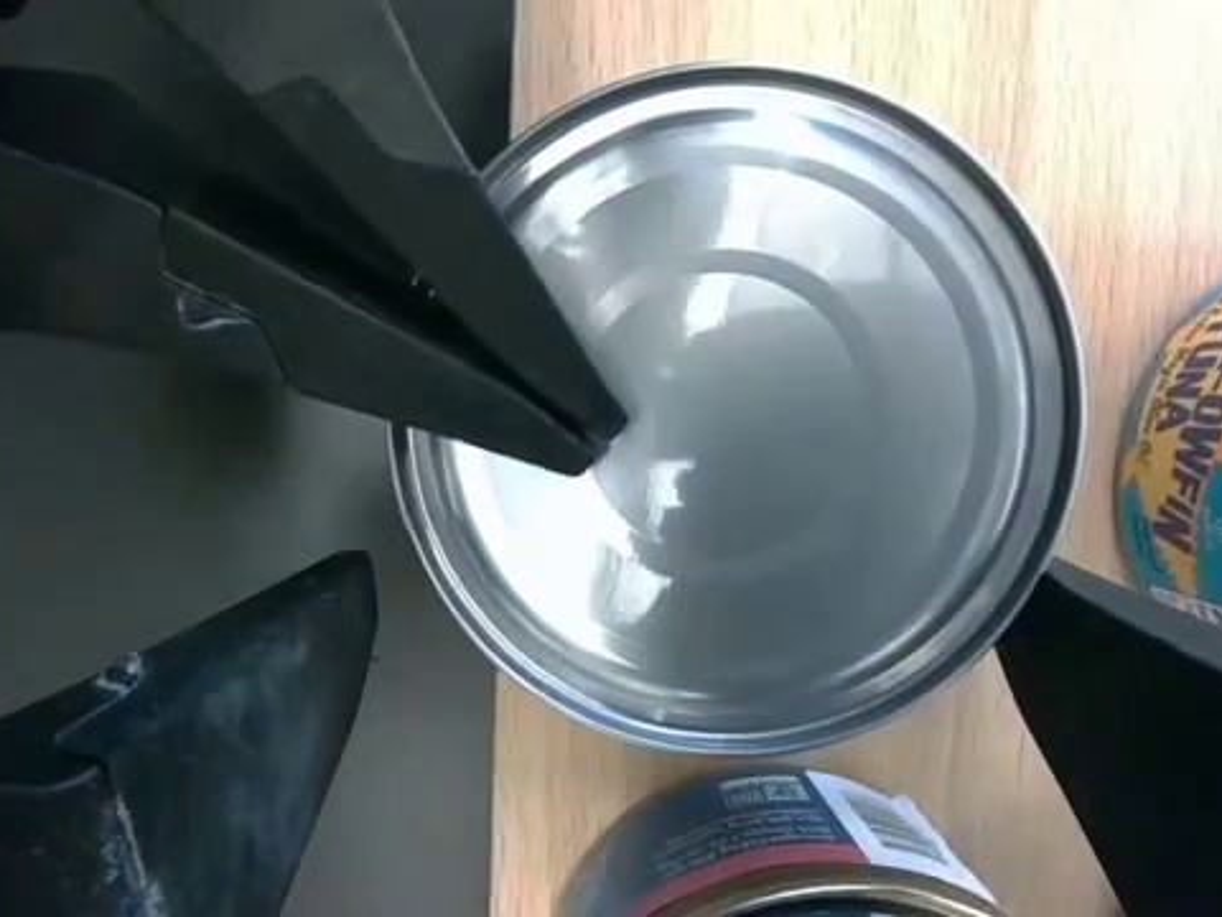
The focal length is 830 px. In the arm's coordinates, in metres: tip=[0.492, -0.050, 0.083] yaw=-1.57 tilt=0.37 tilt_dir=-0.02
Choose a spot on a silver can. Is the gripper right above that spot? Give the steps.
Silver can: pixel (742, 406)
Spot straight below the gripper: (700, 597)
Offset right in the picture ~ 0.005 m
Offset up in the picture ~ 0.025 m
Picture right, in the arm's axes = (cos(yaw), sin(yaw)) = (cos(-1.57), sin(-1.57)) = (0.001, -1.000)
Picture up, in the arm's axes = (-sin(yaw), cos(yaw)) = (1.000, 0.001)
Move = offset right * picture right + offset up * picture up = 0.005 * (0.001, -1.000) + 0.025 * (1.000, 0.001) = (0.025, -0.005) m
Target = tip + move = (0.492, -0.050) + (0.025, -0.005) = (0.517, -0.055) m
Distance to move = sqrt(0.025**2 + (-0.005)**2) = 0.025 m
Lined up (within 0.02 m)? 0.025 >= 0.02, so no
